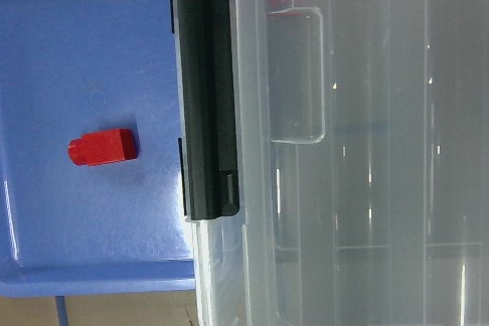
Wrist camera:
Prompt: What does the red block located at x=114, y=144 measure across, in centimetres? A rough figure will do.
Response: 3

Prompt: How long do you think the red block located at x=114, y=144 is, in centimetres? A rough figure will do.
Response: 6

